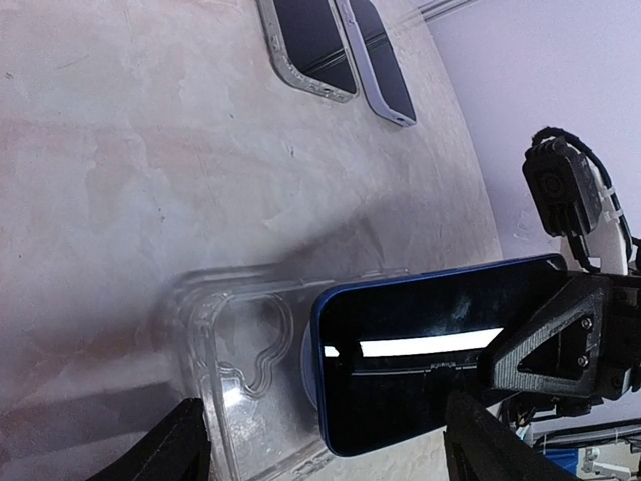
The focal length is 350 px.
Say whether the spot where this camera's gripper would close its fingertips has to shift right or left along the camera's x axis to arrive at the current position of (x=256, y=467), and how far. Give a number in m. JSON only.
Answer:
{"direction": "left", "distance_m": 0.025}

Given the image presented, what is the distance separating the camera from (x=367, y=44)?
25.6cm

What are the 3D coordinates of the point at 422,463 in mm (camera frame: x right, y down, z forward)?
(68, 151, 202)

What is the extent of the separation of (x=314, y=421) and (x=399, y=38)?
0.434m

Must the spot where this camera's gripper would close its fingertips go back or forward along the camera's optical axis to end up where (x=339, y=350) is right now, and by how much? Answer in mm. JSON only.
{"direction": "forward", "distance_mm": 27}

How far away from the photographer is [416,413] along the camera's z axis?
132mm

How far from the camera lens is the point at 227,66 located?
0.468 ft

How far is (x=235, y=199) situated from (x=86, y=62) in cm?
7.6

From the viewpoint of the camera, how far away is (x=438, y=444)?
22.6 centimetres

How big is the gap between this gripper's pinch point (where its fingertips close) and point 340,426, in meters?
0.034

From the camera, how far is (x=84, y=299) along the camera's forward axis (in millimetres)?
80

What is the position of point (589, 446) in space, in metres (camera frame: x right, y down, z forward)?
(0.599, 0.460, 0.536)

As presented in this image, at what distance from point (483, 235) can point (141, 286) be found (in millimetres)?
487

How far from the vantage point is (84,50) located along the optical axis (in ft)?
0.289

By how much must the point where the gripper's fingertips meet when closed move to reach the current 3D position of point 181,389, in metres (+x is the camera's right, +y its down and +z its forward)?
(-0.044, -0.006, 0.002)

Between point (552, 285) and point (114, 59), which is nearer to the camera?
point (114, 59)

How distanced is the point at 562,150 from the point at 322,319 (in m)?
0.150

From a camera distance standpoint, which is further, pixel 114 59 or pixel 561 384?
pixel 561 384

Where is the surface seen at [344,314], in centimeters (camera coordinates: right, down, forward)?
(0.8, 2.6, 12.3)

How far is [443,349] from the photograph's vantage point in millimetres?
136

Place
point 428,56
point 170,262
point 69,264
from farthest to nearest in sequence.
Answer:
point 428,56 → point 170,262 → point 69,264

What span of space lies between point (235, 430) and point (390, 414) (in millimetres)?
61

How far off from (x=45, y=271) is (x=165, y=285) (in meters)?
0.038

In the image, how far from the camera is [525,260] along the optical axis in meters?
0.152

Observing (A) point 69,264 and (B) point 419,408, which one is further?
(B) point 419,408

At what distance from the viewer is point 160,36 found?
11.5 centimetres

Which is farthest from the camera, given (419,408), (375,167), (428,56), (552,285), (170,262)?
(428,56)
